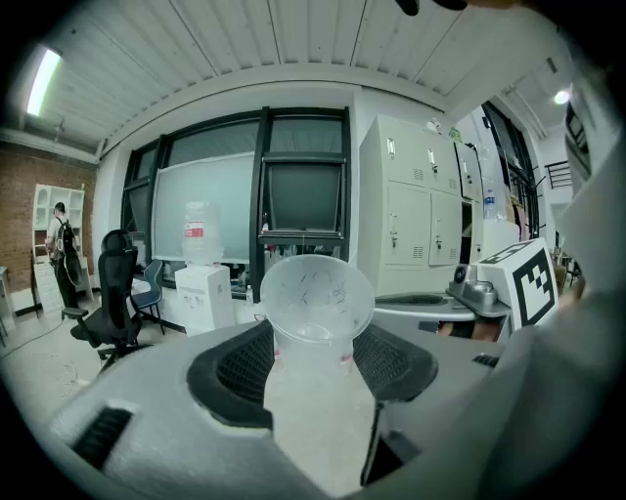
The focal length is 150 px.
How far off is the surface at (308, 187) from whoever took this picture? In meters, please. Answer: 1.535
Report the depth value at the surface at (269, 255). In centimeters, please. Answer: 156.3
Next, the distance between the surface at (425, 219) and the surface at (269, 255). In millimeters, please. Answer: 1421
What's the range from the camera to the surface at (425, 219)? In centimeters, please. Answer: 70.4
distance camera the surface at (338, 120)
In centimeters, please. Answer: 143.1
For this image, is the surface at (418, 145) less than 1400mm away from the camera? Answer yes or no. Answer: yes
